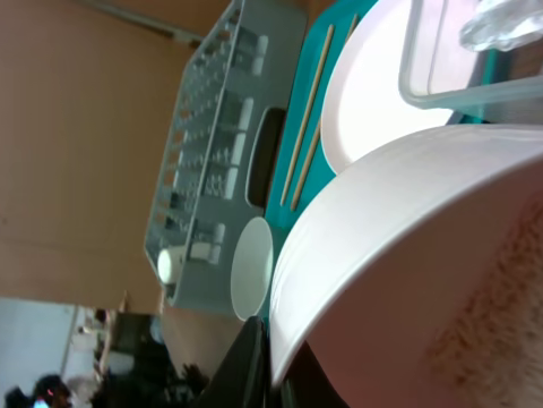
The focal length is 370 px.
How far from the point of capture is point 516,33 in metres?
0.178

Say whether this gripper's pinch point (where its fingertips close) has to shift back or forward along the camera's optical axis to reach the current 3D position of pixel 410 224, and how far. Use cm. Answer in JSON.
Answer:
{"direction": "back", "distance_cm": 3.4}

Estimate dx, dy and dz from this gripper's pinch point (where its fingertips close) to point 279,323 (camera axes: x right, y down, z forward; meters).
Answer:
(0.003, -0.010, -0.018)

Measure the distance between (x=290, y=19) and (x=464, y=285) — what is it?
503 mm

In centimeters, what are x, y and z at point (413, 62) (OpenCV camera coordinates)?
(7.0, -7.0, 18.1)

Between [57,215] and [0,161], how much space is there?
0.612 feet

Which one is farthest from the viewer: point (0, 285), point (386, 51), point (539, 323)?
point (0, 285)

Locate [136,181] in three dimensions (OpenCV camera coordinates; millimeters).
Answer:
(-384, -63, 1039)

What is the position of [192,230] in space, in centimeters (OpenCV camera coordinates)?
(-11.1, 3.8, 51.9)

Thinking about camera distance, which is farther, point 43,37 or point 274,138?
point 43,37

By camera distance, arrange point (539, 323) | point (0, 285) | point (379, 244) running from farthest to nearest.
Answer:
point (0, 285) > point (539, 323) > point (379, 244)

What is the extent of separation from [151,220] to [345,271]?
95.0 centimetres

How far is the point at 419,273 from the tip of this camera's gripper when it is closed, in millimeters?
63

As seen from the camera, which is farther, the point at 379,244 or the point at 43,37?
the point at 43,37

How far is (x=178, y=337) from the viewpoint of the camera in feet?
2.840

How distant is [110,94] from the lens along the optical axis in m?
1.003

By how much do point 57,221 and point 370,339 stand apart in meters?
1.029

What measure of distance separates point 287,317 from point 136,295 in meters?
1.076

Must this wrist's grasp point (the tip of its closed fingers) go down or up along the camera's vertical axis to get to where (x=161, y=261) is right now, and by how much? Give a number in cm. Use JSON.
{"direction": "down", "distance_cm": 6.2}

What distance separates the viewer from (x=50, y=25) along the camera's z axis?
0.938 m

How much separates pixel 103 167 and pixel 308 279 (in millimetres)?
1049

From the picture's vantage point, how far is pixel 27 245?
0.939 m

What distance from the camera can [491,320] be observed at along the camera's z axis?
0.130 metres

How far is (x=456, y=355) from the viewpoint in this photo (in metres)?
0.134

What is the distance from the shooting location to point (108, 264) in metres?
1.016

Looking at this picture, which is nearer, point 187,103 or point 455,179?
point 455,179

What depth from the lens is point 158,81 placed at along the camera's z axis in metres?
1.050
